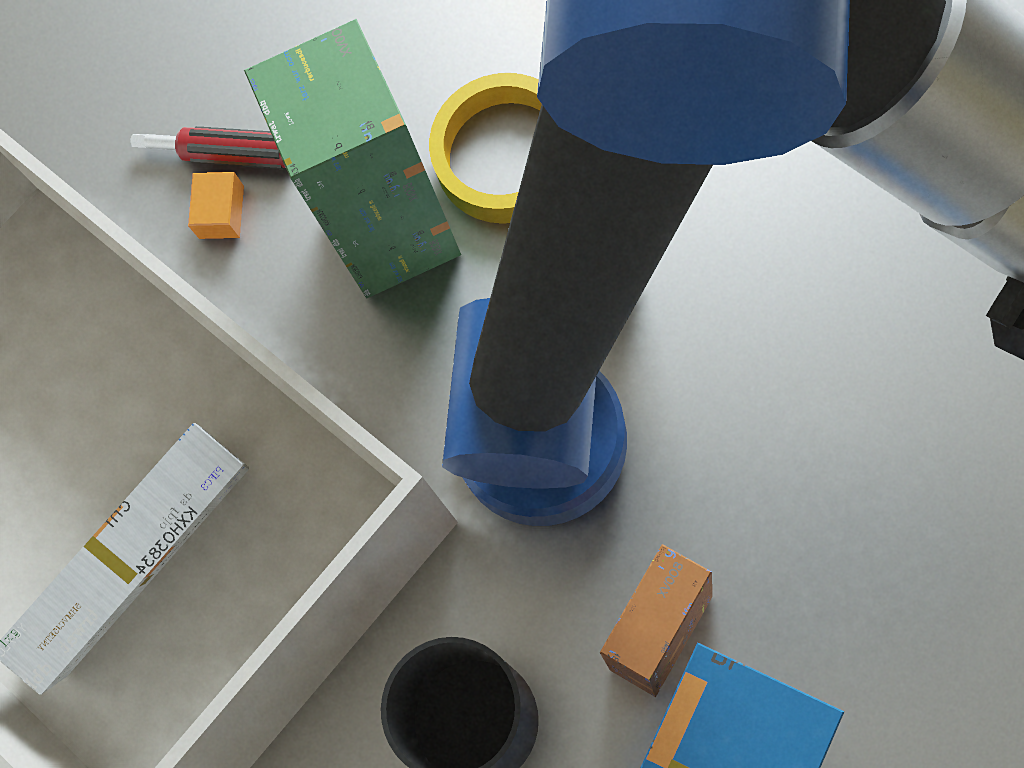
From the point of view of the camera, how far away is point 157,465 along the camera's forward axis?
0.86 metres

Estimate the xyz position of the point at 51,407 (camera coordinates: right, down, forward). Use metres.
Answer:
(-0.296, 0.015, 0.985)

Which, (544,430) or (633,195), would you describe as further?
(544,430)

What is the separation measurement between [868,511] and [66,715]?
0.49 metres

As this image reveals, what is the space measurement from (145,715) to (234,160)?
0.36 m

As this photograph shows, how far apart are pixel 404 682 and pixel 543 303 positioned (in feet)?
1.04

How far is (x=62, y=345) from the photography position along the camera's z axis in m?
1.00

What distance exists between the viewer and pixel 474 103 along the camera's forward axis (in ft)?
3.28

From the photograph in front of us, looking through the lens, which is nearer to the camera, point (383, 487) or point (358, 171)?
point (358, 171)

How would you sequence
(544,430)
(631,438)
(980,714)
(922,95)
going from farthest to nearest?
(631,438) → (980,714) → (544,430) → (922,95)

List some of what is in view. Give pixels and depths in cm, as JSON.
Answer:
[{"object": "box", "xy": [658, 620], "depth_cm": 81.4}]

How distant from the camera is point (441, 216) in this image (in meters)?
0.92

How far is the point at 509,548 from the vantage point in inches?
36.38

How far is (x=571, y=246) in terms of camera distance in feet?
1.79

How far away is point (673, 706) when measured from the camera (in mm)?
679

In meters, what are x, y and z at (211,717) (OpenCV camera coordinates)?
(-0.156, 0.173, 0.796)

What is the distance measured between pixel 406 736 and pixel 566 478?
174mm

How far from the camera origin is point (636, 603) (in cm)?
81.8
